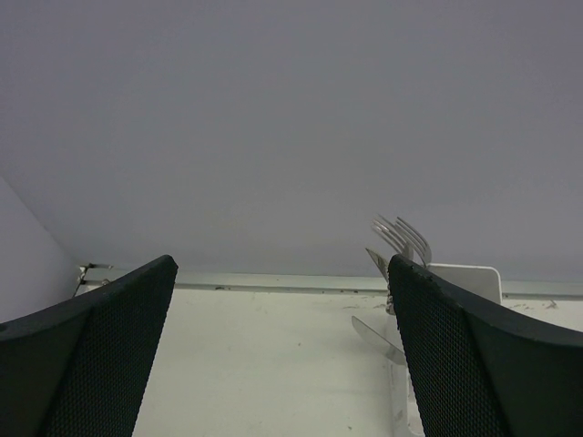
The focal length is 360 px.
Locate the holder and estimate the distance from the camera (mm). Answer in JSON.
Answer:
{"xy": [466, 278], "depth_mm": 371}

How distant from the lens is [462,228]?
17.61 inches

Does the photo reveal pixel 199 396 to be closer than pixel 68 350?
No

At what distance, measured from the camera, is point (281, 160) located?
385mm

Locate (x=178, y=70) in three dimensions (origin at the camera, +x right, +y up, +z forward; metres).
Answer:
(-0.106, 0.135, 0.316)

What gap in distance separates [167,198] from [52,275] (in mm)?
227

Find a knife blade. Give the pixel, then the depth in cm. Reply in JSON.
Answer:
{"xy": [375, 334], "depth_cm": 29.1}

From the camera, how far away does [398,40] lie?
0.286 metres

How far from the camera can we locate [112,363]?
10.3 cm

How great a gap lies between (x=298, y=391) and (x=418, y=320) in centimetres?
34.9

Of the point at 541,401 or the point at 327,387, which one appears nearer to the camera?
the point at 541,401

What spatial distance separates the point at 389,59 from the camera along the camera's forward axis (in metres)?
0.298

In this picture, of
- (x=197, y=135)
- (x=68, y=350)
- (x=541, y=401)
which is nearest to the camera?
(x=541, y=401)

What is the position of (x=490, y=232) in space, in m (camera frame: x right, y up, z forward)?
(0.247, -0.014, 0.450)

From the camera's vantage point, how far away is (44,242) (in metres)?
0.490

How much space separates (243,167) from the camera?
39.6 cm

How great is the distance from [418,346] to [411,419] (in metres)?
0.272

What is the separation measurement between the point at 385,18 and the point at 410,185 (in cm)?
18.2

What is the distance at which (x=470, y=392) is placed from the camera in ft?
0.254
